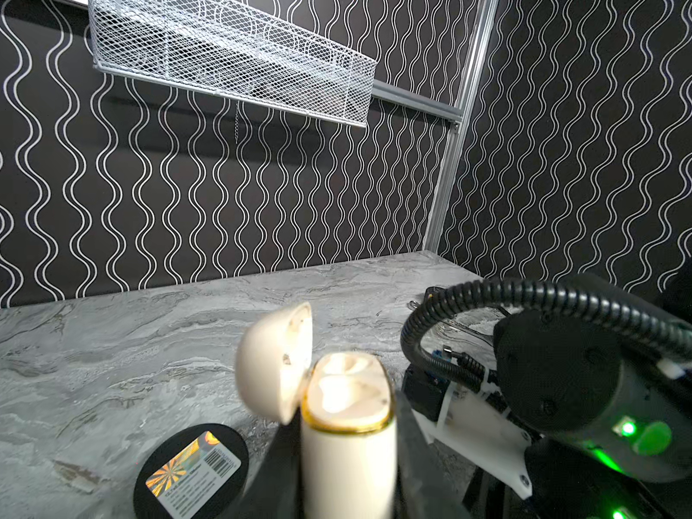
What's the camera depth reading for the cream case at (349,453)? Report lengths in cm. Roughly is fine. 6 cm
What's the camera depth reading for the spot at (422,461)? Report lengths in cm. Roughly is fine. 7 cm
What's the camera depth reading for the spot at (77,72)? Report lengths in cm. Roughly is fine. 40 cm
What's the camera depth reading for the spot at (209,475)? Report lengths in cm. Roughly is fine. 25 cm
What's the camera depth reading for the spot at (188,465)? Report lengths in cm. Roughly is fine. 25 cm
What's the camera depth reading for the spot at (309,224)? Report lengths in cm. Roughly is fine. 71 cm
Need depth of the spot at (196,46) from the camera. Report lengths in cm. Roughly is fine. 36 cm
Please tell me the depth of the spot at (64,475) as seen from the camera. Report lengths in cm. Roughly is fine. 25 cm
